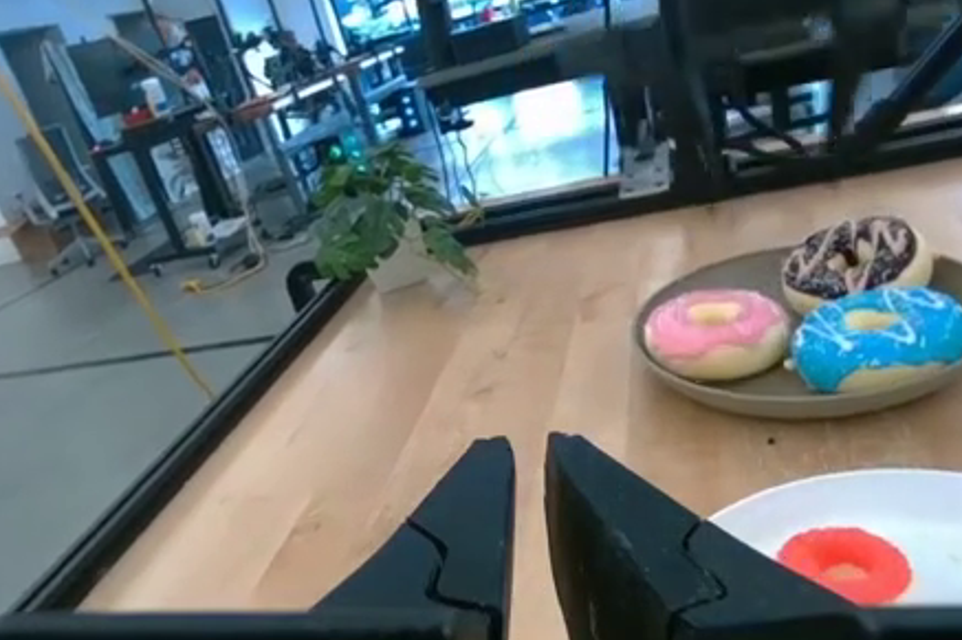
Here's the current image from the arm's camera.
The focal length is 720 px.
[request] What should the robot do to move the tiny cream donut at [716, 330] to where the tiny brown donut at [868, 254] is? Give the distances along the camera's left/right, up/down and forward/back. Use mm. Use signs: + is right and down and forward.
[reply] (107, -48, 28)
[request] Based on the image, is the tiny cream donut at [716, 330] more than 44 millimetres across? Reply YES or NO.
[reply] YES.
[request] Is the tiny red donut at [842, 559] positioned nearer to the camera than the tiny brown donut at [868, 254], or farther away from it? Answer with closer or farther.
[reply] closer
